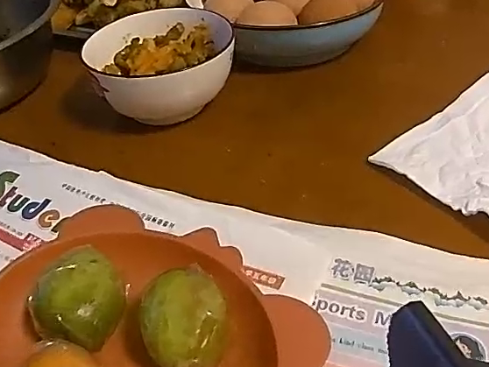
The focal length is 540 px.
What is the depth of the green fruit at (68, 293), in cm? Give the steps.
Physical size: about 4.2 cm
Edges: (42, 274), (115, 326)
Size in pixels = sqrt((115 - 42)^2 + (326 - 274)^2) = 90 px
Depth = focal length * physical size / size in pixels = 540 * 4.2 / 90 = 25.2 cm
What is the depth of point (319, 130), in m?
0.37
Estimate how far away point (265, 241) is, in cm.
29.0
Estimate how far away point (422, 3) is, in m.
0.52
